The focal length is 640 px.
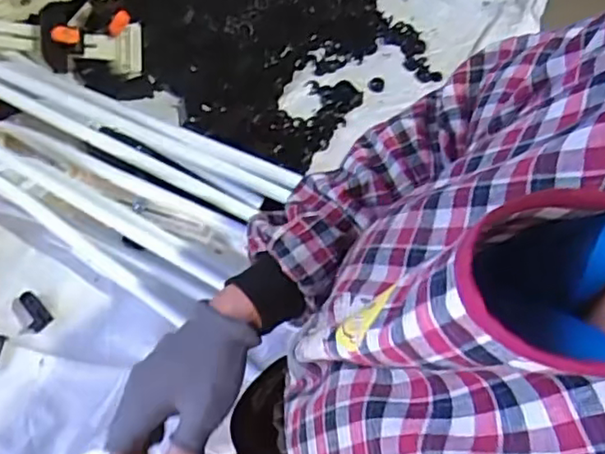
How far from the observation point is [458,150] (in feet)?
1.439

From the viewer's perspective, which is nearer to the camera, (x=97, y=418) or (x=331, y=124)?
(x=97, y=418)

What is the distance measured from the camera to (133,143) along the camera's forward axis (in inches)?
28.04

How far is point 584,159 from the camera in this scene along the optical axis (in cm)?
24.0

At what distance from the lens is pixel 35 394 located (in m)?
0.637

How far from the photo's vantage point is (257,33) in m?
0.875

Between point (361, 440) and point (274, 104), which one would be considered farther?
point (274, 104)

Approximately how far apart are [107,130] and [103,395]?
0.959ft

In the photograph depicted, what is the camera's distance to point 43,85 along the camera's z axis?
0.690 m

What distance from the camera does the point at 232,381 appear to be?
411 millimetres

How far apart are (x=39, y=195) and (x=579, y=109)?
0.600m

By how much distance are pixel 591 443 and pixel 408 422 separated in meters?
0.070

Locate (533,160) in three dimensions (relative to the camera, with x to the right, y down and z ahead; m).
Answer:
(0.089, -0.025, 0.258)

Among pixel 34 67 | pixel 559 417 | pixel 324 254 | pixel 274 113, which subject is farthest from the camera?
pixel 274 113

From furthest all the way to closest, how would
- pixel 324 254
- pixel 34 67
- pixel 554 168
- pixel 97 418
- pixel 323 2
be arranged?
1. pixel 323 2
2. pixel 34 67
3. pixel 97 418
4. pixel 324 254
5. pixel 554 168

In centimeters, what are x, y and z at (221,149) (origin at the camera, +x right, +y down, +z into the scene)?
(-9.1, -8.6, 70.7)

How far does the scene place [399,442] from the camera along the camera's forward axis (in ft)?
0.791

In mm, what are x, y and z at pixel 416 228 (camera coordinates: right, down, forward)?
(52, 1, 304)

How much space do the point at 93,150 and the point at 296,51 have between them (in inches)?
13.20

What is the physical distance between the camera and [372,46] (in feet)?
3.050

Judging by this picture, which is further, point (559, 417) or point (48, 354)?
point (48, 354)

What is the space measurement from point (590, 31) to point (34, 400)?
586mm

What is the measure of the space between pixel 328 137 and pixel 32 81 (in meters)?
0.367
